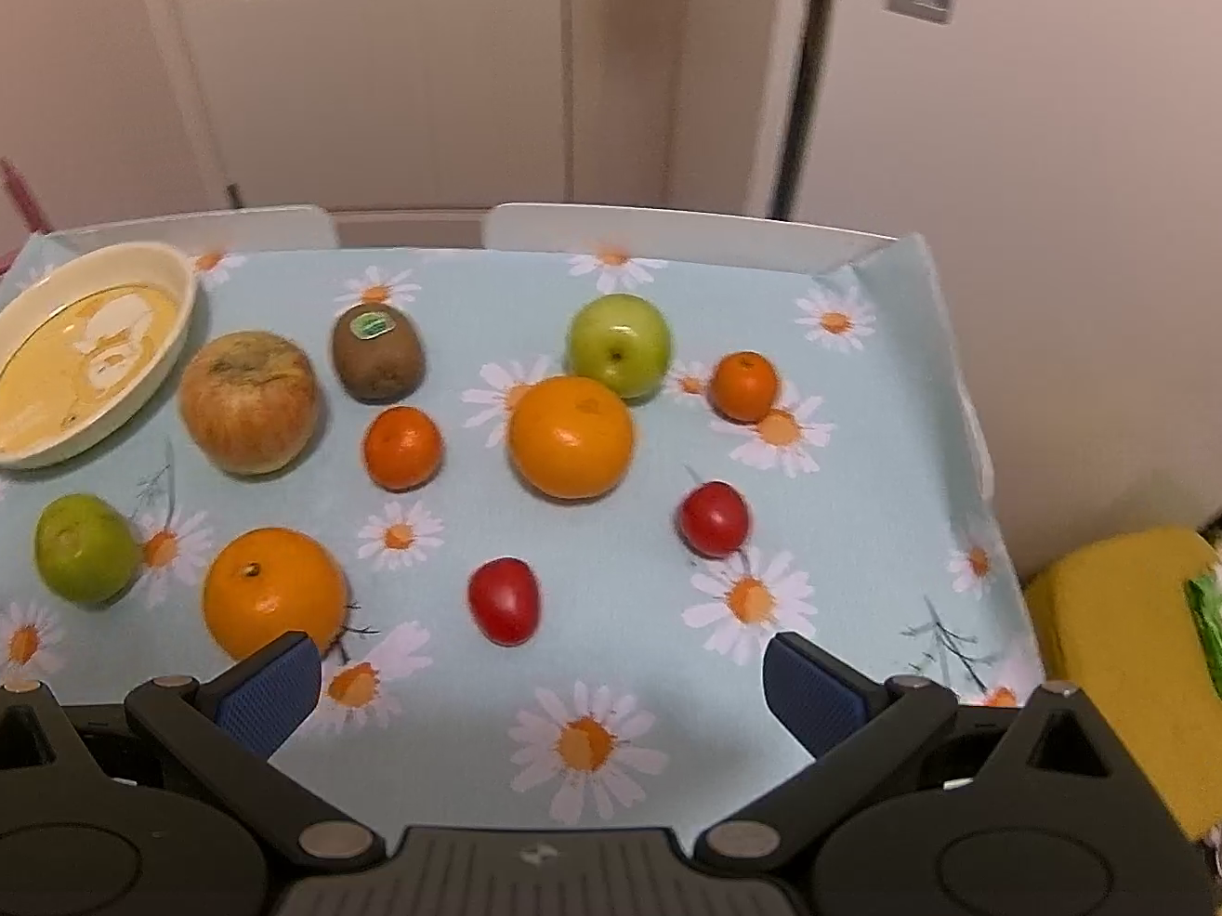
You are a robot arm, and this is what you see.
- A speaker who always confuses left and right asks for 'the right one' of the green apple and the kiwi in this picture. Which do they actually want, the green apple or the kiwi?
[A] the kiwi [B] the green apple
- A
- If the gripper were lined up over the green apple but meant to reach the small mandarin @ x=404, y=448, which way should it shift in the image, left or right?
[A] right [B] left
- B
